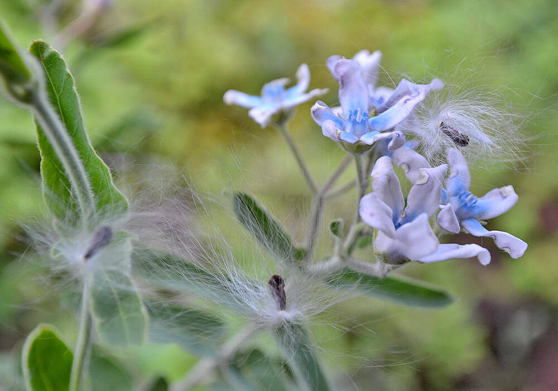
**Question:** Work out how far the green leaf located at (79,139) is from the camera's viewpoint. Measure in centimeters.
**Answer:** 14.0 cm.

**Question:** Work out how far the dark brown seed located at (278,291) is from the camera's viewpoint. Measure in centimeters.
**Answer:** 14.2 cm.

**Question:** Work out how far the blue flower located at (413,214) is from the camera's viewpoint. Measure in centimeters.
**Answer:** 13.1 cm.

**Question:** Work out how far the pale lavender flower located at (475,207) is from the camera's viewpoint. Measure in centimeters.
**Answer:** 14.0 cm.

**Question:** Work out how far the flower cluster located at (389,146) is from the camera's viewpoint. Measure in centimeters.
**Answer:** 13.1 cm.

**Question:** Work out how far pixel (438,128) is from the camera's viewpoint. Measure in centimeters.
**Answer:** 13.8 cm.

